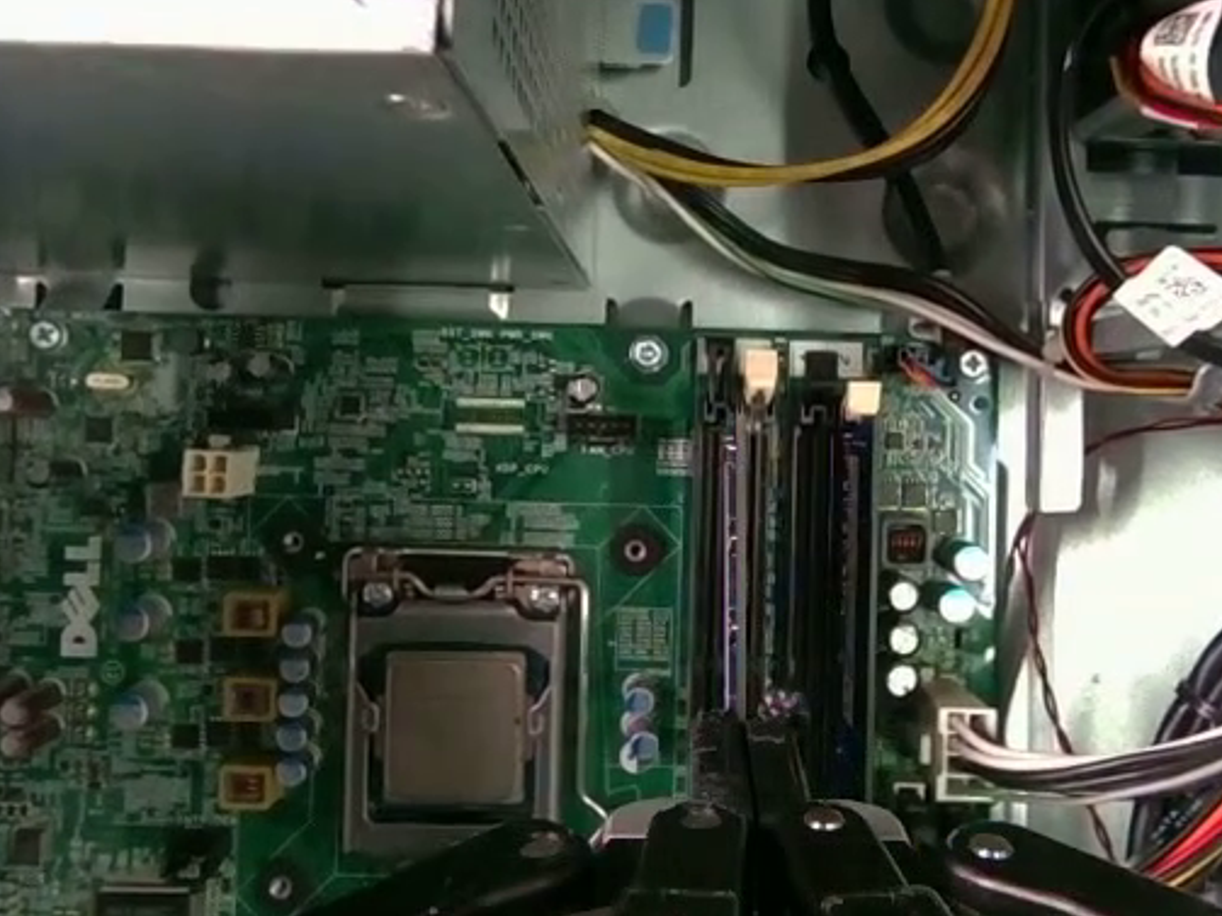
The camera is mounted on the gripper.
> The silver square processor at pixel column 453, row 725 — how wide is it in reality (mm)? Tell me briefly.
Probably around 30 mm.
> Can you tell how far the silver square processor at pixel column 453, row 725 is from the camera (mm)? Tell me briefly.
I'd estimate 204 mm.
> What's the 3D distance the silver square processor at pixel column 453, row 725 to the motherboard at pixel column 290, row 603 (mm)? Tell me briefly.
Straight line: 45 mm.
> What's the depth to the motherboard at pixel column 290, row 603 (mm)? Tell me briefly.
It's 209 mm away.
